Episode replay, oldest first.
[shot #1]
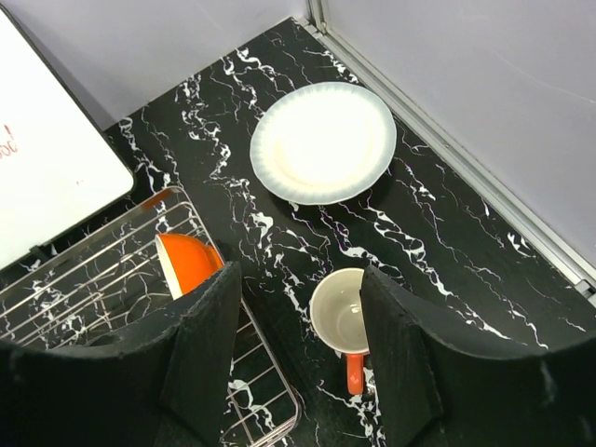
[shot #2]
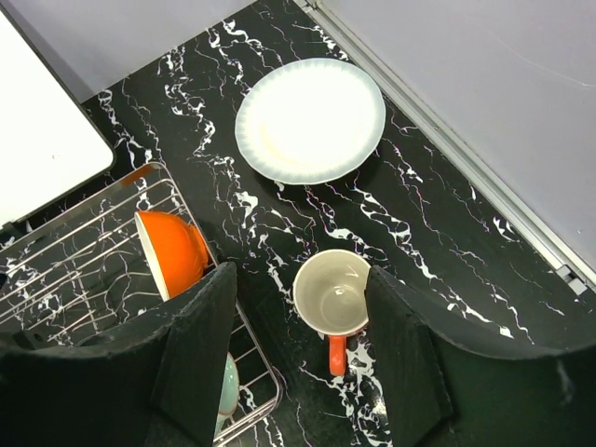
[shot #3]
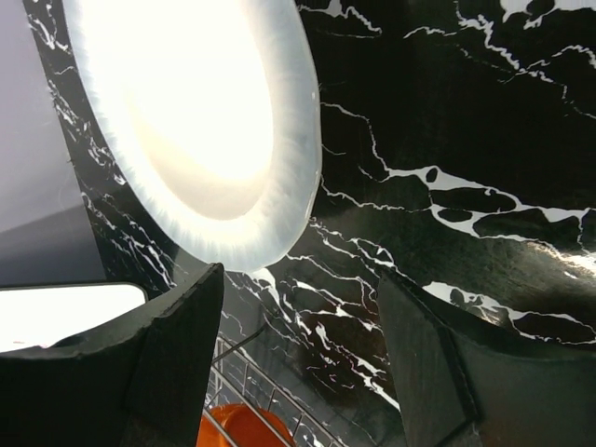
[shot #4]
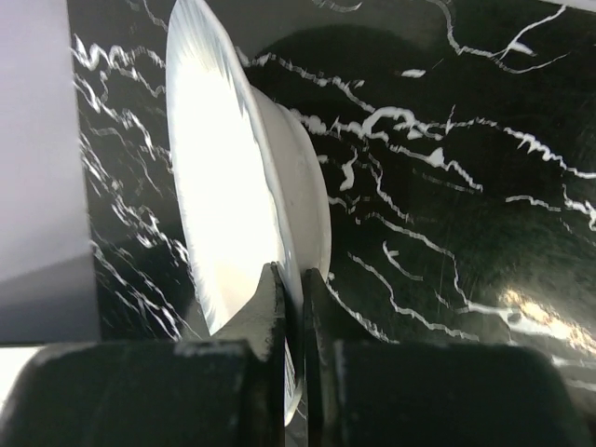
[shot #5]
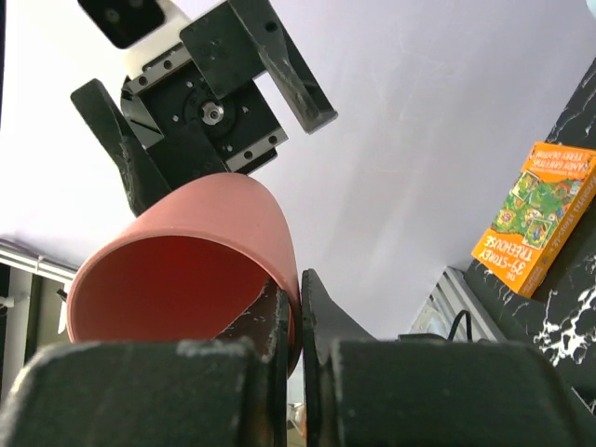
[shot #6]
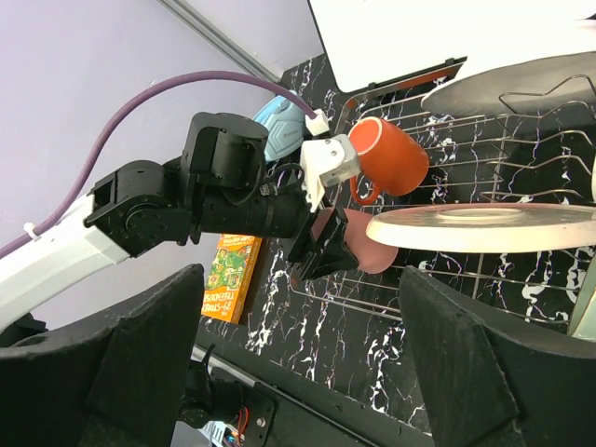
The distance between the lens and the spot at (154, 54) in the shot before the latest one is 10 inches.
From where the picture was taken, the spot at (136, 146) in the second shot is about 23 inches away.
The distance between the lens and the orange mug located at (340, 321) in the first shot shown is 15 inches.
